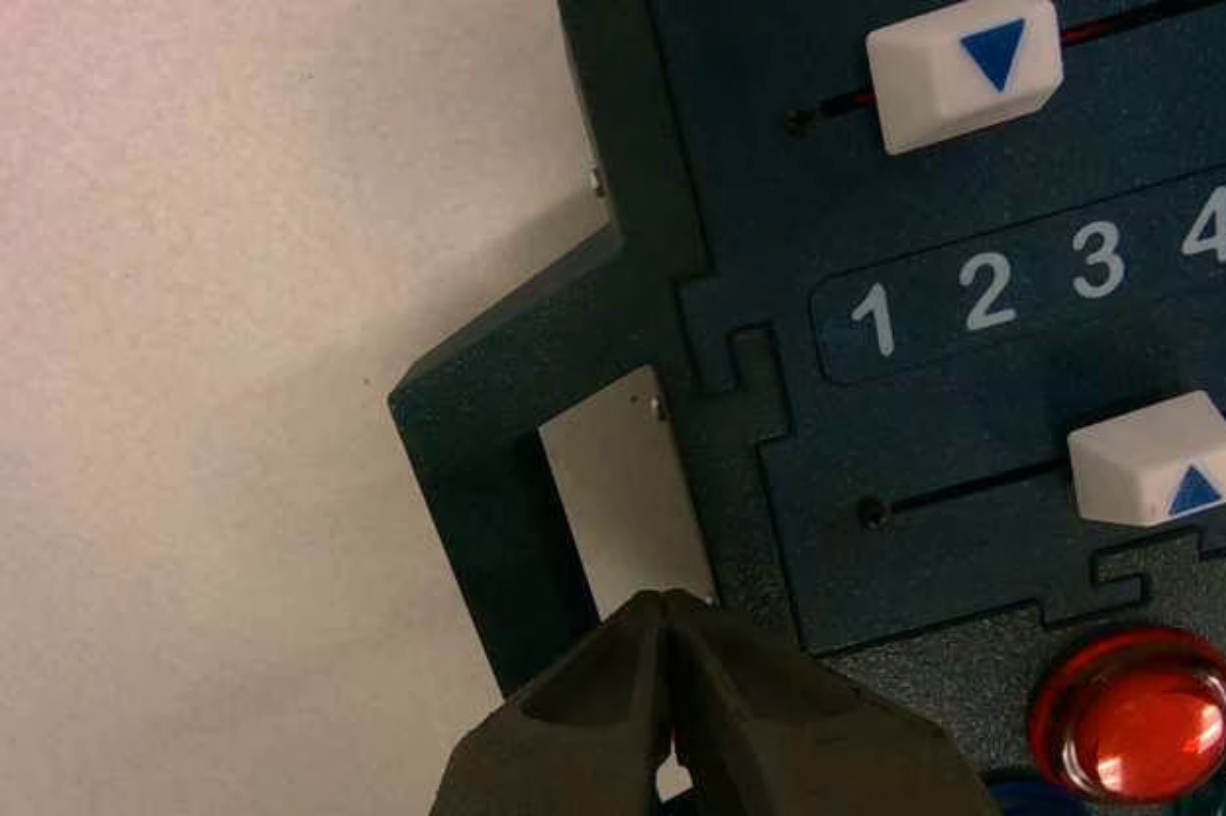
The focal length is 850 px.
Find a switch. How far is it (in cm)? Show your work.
Position in the image: (1158, 459)
Endpoints: (1140, 410), (1173, 519)
Size in pixels = sqrt((1173 - 1140)**2 + (519 - 410)**2) = 114 px
True size ~ 1.5 cm
Depth = focal length * true size / size in pixels = 850 * 1.5 / 114 = 11.2 cm
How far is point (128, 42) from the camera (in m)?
0.17
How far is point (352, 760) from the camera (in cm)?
24.2
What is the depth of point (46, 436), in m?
0.20
